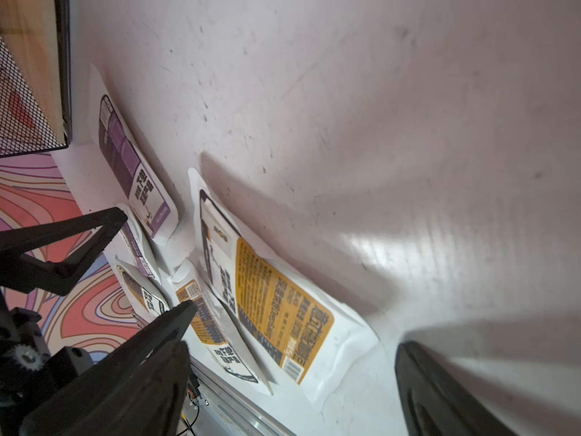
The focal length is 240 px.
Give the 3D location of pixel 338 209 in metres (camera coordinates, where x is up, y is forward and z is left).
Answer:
(0.003, 0.094, -0.019)

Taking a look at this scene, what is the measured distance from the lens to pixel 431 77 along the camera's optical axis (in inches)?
2.35

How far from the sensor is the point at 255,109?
0.101 meters

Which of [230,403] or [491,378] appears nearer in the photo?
[491,378]

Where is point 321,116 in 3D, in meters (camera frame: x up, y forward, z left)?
(0.032, 0.083, -0.011)

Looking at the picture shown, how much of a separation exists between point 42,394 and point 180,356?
4.72 inches

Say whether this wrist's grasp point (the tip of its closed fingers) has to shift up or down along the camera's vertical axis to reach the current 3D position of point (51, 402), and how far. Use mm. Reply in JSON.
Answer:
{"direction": "down", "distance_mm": 29}

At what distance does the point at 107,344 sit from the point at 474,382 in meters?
0.852

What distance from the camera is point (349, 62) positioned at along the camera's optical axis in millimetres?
71

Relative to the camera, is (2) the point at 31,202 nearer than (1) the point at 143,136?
No

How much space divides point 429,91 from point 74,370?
227 millimetres

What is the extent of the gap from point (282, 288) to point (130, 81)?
0.546ft

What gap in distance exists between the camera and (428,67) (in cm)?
5.9

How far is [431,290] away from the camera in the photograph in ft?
0.267

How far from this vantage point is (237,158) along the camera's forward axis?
0.397 feet

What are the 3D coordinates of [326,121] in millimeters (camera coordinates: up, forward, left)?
(31, 83, -12)

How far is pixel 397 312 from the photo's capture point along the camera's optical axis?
0.309 ft

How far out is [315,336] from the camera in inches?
4.49

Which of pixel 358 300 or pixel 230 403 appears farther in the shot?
pixel 230 403

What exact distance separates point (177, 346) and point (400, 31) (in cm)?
11.7

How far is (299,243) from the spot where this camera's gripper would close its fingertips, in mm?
44

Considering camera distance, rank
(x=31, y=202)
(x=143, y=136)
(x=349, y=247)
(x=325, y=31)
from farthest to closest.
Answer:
1. (x=31, y=202)
2. (x=143, y=136)
3. (x=349, y=247)
4. (x=325, y=31)

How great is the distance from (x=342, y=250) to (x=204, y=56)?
99 mm

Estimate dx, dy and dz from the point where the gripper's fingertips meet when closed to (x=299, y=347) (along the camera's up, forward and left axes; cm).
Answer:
(-1.2, 3.1, -0.1)

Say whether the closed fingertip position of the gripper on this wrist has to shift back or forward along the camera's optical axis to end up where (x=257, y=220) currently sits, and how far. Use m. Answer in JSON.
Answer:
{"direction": "forward", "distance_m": 0.036}

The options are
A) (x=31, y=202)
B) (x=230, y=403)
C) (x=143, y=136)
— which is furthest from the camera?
(x=31, y=202)

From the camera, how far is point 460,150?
0.061m
